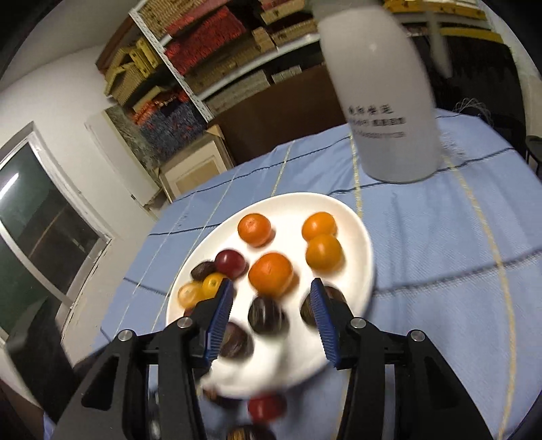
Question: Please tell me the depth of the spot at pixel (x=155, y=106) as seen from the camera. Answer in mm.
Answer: I'd estimate 1132 mm.

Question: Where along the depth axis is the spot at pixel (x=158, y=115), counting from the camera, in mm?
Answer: It's roughly 1141 mm from the lens.

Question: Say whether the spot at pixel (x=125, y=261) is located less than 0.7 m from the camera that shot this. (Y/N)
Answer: N.

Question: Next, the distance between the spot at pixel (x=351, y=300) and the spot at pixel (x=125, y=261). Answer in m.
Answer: Around 1.445 m.

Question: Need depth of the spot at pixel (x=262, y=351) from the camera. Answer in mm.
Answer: Somewhere near 175 mm.

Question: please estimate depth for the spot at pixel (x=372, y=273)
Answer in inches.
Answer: Approximately 5.8 in.

